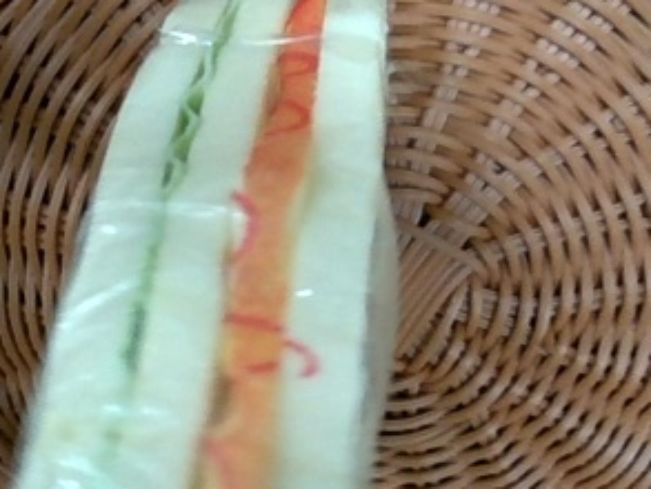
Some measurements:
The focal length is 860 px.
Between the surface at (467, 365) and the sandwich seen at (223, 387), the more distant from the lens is the surface at (467, 365).
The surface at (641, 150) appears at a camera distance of 20.4 cm.
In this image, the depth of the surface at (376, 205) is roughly 15.0 cm.
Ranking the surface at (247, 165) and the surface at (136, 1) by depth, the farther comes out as the surface at (136, 1).
